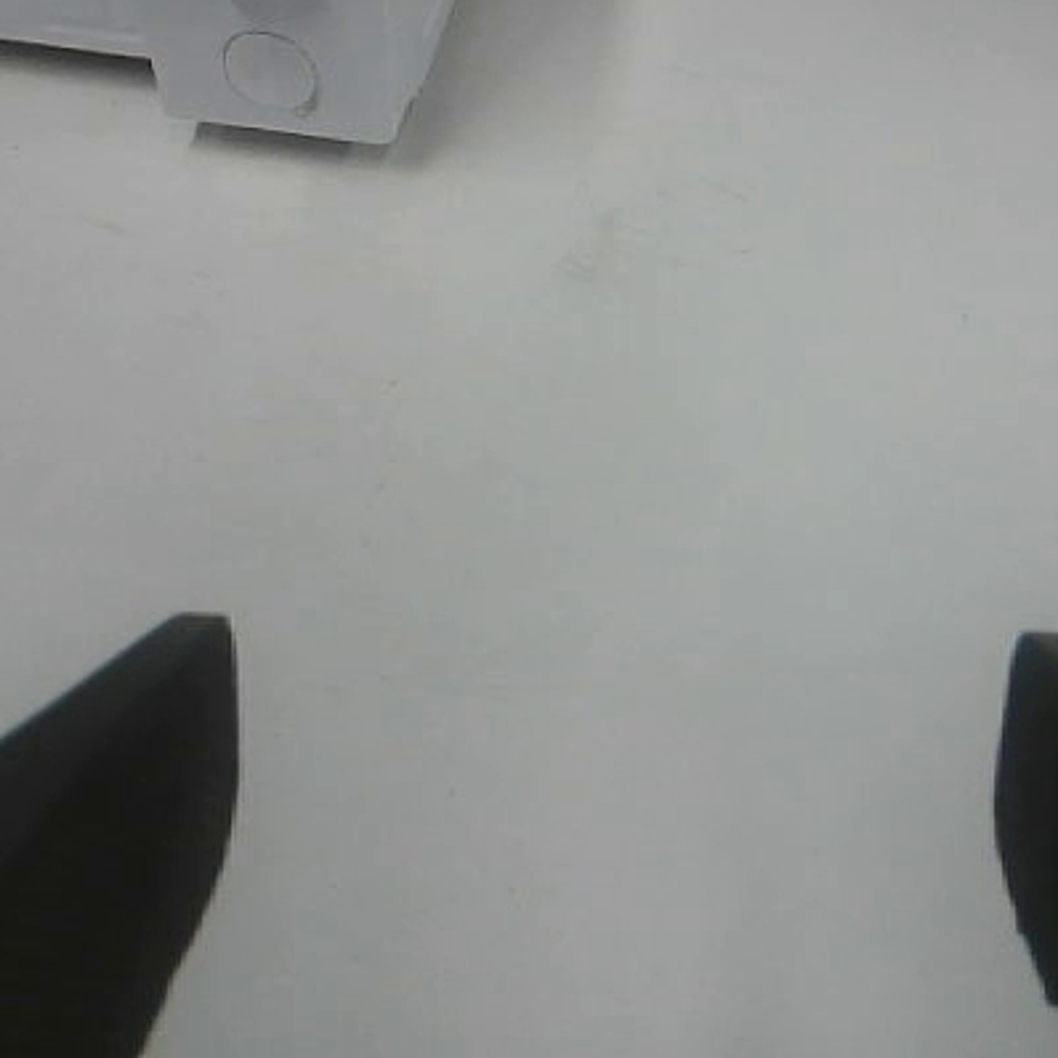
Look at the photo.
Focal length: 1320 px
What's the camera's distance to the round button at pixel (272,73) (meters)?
0.497 meters
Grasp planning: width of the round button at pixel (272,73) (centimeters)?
3.3 centimeters
